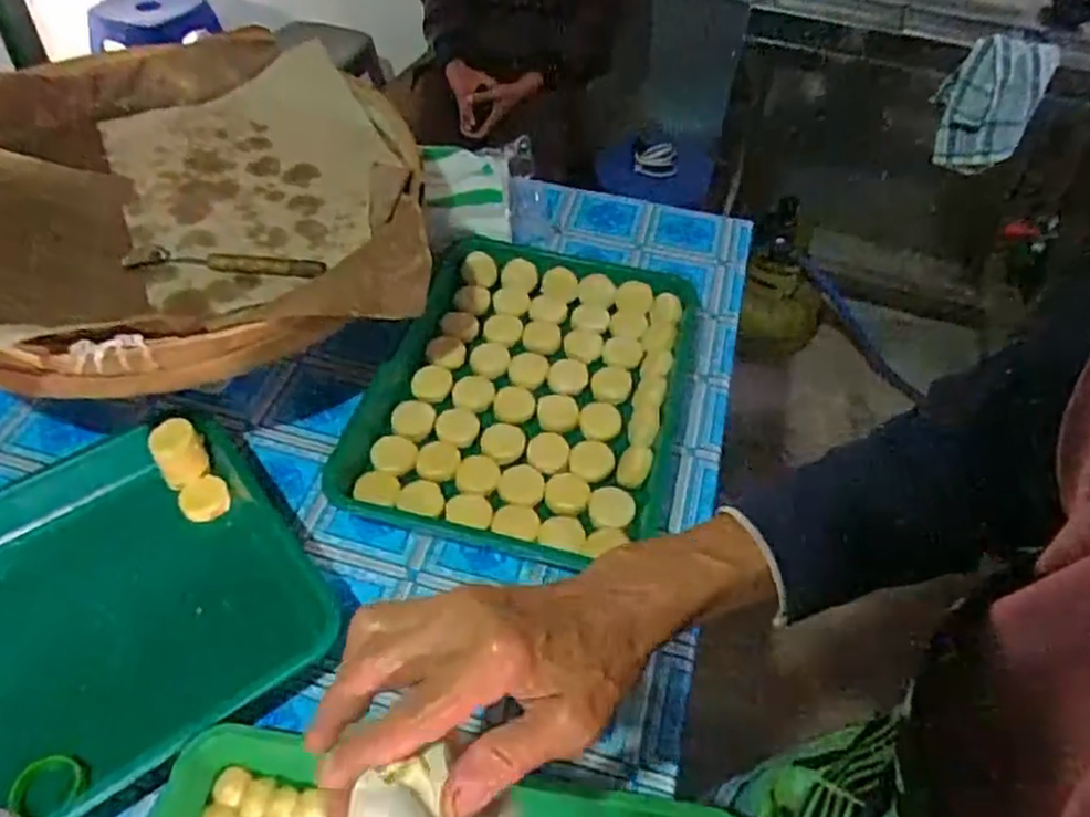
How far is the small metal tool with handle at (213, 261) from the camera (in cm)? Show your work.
Edges: (127, 257), (327, 268)
Actual size ≈ 18.0 cm
Apparent size = √((327 - 127)² + (268 - 257)²) = 200 px
Focal length ≈ 800 px
Distance from the camera = focal length × actual size / apparent size = 800 × 18.0 / 200 = 72.0 cm
